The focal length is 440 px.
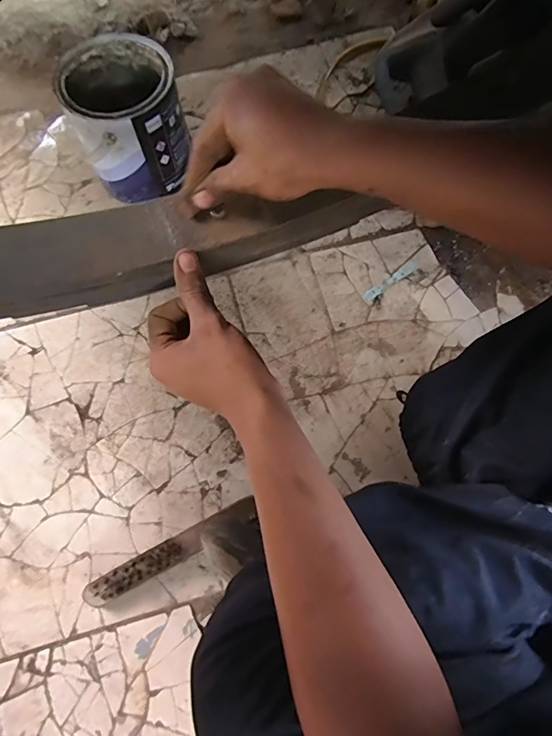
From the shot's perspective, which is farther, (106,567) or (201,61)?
(201,61)

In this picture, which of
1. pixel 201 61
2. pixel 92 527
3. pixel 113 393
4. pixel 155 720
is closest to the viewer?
pixel 155 720

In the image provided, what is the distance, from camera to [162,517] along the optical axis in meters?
0.52

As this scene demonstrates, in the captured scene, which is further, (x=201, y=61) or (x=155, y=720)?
(x=201, y=61)

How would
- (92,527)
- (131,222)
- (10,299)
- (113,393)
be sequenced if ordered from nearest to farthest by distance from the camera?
(10,299) < (131,222) < (92,527) < (113,393)

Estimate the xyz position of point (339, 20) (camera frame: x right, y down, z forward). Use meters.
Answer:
(0.110, -0.600, 0.755)

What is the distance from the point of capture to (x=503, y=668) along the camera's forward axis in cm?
31.6

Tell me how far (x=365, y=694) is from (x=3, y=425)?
0.52m

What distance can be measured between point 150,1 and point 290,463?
2.874 ft

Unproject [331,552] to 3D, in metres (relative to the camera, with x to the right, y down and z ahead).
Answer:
(0.034, 0.114, 0.272)

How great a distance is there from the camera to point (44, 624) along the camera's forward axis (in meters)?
0.48

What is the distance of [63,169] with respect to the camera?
2.212ft

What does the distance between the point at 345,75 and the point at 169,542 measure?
750mm

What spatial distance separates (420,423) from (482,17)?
0.65m

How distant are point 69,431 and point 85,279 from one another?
29.2cm

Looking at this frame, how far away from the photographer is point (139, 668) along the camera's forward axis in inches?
18.43

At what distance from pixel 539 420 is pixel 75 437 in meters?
0.52

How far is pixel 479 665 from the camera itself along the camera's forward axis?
0.31 meters

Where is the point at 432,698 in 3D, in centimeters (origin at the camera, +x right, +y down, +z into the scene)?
(9.0, 19.0, 25.2)

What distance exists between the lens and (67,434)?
21.82 inches

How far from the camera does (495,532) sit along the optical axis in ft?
1.24

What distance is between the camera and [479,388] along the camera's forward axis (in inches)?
17.74

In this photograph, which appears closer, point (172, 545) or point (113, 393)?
point (172, 545)
